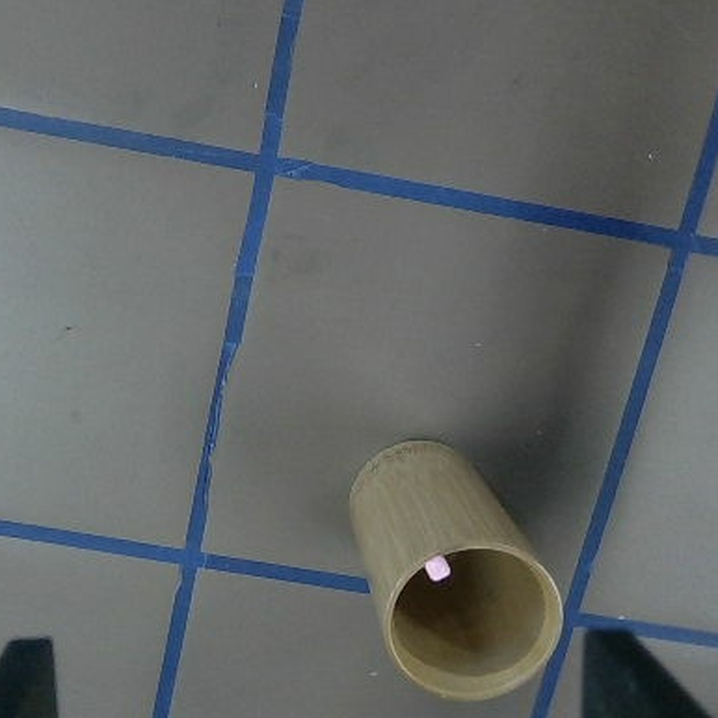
- How far is the bamboo holder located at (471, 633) from where the picture was taken, in inches? Answer in JSON.
- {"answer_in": 17.4}
- On which side, left or right, of the fingers is the bamboo holder? Answer in JSON.
- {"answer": "right"}
